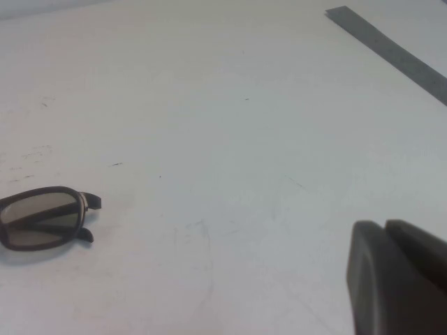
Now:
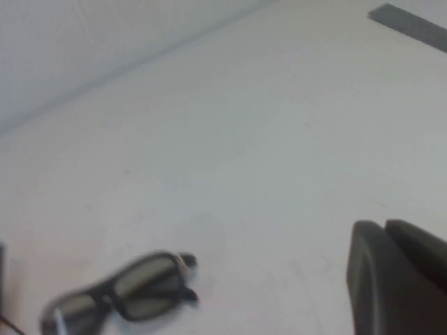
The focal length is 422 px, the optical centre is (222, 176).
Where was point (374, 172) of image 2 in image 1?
[298, 155]
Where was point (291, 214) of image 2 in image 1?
[210, 177]
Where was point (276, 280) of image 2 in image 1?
[179, 237]
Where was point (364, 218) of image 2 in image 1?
[279, 194]
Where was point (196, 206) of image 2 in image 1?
[113, 149]
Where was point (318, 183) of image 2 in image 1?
[243, 154]
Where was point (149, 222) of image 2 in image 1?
[57, 155]
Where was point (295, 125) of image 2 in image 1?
[234, 95]
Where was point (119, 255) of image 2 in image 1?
[15, 181]
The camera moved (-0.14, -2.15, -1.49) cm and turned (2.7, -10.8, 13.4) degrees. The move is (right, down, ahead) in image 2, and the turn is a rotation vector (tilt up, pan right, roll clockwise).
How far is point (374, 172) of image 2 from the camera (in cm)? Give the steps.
Match in image 1: (298, 155)
Lens distortion: small
With the camera's turn undone = (298, 155) rotated by (-2.7, 10.8, -13.4) degrees = (378, 147)
Shift in y = 147 - 172 = -25 px
Pixels from centre = 147 - 176 = -29 px
Depth = (focal length * move down - pixels from centre * move ahead) / shift = (422 * (-2.15) - (-29) * (-1.49)) / (-25) = (-907.3 - 43.21) / (-25) = -950.51 / (-25) = 38.0 cm
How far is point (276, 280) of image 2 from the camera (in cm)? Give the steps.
Match in image 1: (179, 237)
Lens distortion: small
With the camera's turn undone = (179, 237) rotated by (-2.7, 10.8, -13.4) degrees = (276, 257)
Shift in y = 257 - 280 = -23 px
Pixels from centre = 257 - 176 = 81 px
Depth = (focal length * move down - pixels from centre * move ahead) / shift = (422 * (-2.15) - 81 * (-1.49)) / (-23) = (-907.3 - (-120.69)) / (-23) = -786.61 / (-23) = 34.2 cm
